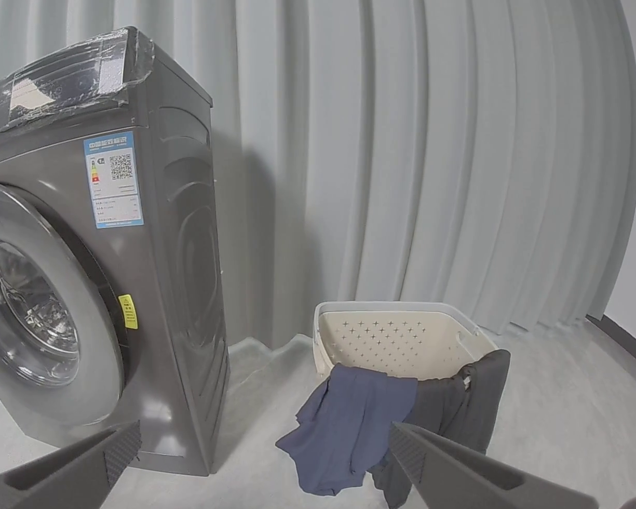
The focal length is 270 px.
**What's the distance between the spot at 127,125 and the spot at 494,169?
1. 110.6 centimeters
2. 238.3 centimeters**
1

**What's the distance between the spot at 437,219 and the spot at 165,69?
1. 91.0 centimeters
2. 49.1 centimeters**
1

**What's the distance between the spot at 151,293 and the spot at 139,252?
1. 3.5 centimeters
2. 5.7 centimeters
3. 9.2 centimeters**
2

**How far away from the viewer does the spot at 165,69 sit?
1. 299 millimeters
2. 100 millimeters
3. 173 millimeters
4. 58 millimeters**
1

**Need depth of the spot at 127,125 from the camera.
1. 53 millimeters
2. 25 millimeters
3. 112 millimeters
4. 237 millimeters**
4

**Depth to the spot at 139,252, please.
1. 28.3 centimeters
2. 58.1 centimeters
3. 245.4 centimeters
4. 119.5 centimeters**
1

